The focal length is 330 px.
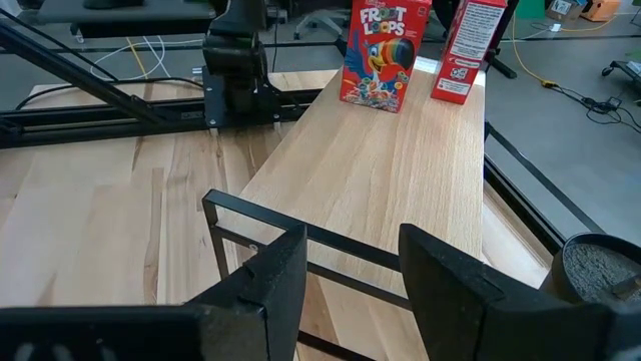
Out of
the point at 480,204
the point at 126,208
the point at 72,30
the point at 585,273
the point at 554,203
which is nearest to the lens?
the point at 480,204

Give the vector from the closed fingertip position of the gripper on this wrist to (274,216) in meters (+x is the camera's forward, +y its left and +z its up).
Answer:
(0.122, 0.047, -0.006)

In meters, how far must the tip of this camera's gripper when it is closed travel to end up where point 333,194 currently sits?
0.17

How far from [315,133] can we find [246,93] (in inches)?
10.04

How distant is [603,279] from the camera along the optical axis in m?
0.32

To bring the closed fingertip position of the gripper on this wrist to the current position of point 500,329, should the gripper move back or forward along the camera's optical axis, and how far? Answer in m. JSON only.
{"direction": "back", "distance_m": 0.055}

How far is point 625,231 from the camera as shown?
5.526 ft

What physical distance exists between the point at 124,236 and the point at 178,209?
0.07 metres

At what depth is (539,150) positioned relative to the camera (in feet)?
7.00

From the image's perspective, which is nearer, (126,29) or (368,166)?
(368,166)

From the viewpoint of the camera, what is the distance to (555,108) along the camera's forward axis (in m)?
2.57

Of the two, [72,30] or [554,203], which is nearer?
[72,30]

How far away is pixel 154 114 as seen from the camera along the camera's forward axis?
1.714ft

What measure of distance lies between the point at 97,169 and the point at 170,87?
24.2cm

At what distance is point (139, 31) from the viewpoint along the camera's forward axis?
773mm

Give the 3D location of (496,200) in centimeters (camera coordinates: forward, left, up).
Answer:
(50.6, -26.5, -2.9)

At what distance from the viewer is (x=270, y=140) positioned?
55.6 centimetres

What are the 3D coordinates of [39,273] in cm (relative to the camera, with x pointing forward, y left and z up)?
(35.5, 31.6, -10.1)

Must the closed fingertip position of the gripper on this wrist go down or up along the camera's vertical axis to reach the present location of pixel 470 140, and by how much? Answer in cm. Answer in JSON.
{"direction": "up", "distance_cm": 6.2}

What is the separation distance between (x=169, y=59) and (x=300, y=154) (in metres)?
2.08

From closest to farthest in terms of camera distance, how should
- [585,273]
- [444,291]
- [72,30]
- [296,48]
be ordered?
[444,291] → [585,273] → [72,30] → [296,48]

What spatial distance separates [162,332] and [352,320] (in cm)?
34.6

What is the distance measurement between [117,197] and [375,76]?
14.72 inches

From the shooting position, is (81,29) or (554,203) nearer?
(81,29)

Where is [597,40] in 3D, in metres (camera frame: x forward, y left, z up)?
(3.708, -3.108, 1.613)

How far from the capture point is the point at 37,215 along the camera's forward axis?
0.41 metres

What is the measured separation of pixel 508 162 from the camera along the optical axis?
200.3 cm
